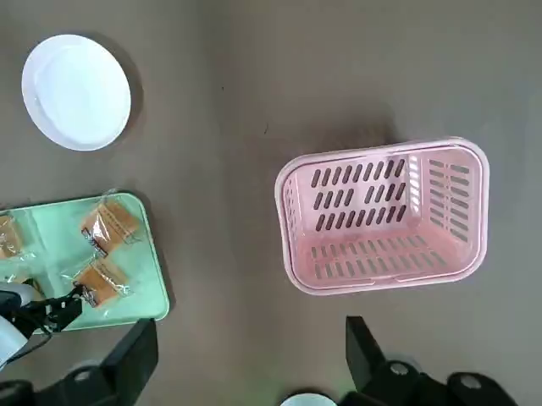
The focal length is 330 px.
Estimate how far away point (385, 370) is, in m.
0.10
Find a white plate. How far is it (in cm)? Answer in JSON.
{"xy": [76, 89], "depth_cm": 55.4}
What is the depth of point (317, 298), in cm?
63.7
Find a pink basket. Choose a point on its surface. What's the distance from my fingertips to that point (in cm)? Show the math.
Where the fingertips would meet: pixel (254, 319), depth ≈ 15.6 cm
Pink basket: pixel (386, 217), depth ≈ 58.8 cm
Ahead = object depth − fingertip depth = 58.8 − 15.6 = 43.2 cm
Right of the fingertips ≈ 21.4 cm
Down from the fingertips ≈ -3.1 cm
Straight-line distance = √(ahead² + right² + down²) = √(43.2² + 21.4² + (-3.1)²) = 48.3 cm
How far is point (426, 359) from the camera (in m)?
0.66
